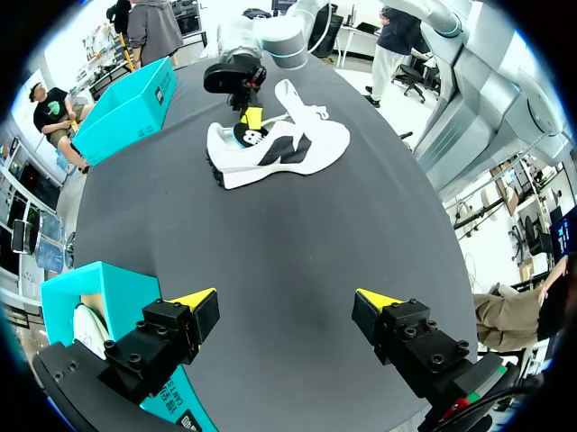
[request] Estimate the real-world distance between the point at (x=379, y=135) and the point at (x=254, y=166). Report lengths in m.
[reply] 0.361 m
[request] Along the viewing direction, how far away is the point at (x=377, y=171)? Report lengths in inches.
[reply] 15.2 in
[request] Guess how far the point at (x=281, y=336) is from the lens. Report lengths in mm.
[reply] 256 mm
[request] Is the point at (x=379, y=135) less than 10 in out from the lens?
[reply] no
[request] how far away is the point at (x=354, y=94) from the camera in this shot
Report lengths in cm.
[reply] 52.1 cm
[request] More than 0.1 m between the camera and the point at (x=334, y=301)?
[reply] yes
